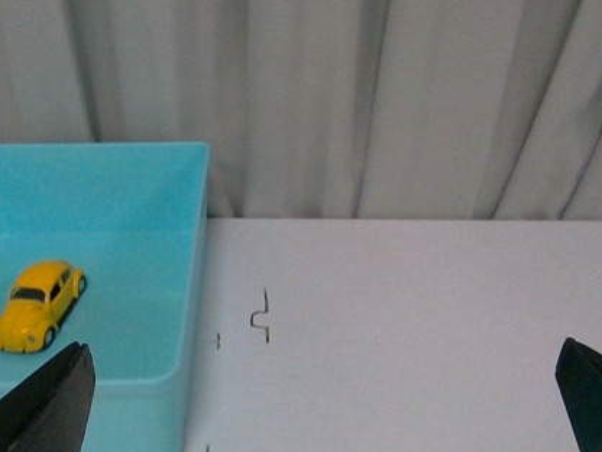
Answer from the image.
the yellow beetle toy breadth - 4.5 centimetres
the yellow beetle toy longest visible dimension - 8.2 centimetres
